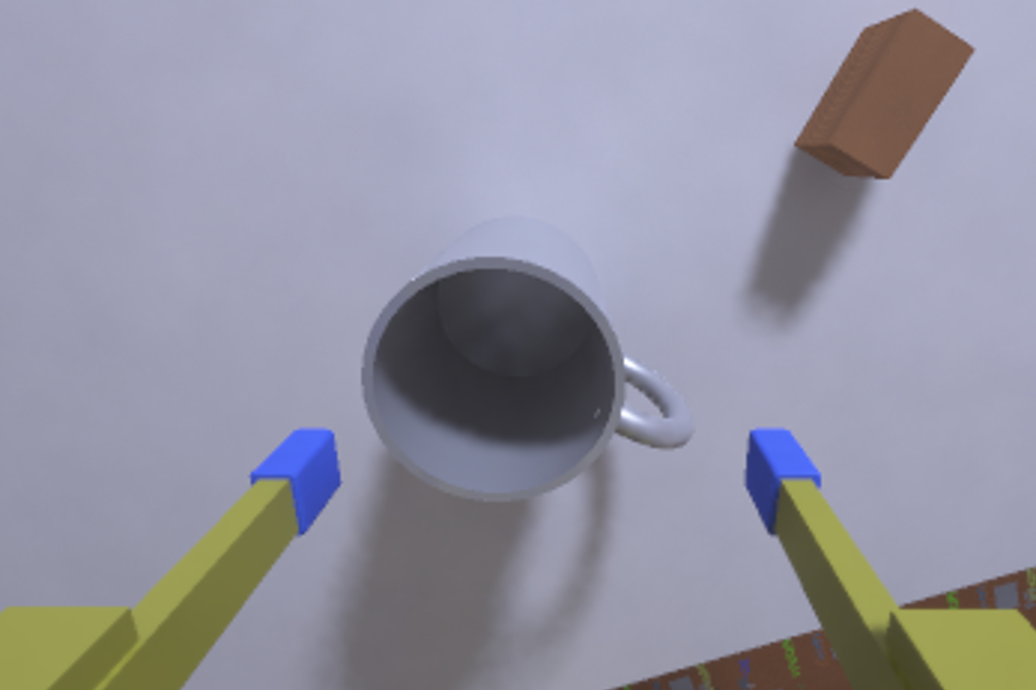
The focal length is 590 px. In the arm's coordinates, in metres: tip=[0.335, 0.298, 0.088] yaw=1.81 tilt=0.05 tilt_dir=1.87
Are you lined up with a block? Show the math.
Block: at (885, 94)
Going straight down, the gripper lands at: (547, 315)
Error right in the image ≈ 0.118 m
Error up in the image ≈ 0.086 m
Image right, in the arm's axes = (cos(yaw), sin(yaw)) = (cos(1.81), sin(1.81)) = (-0.237, 0.972)
Image up, in the arm's axes = (-sin(yaw), cos(yaw)) = (-0.972, -0.237)
Move = error right × image right + error up × image up = 0.118 × (-0.237, 0.972) + 0.086 × (-0.972, -0.237) = (-0.112, 0.094) m
Target = tip + move = (0.335, 0.298) + (-0.112, 0.094) = (0.223, 0.392) m
Length of the move = √((-0.112)² + 0.094²) = 0.146 m
Lined up (within 0.02 m)? 0.146 ≥ 0.02, so no
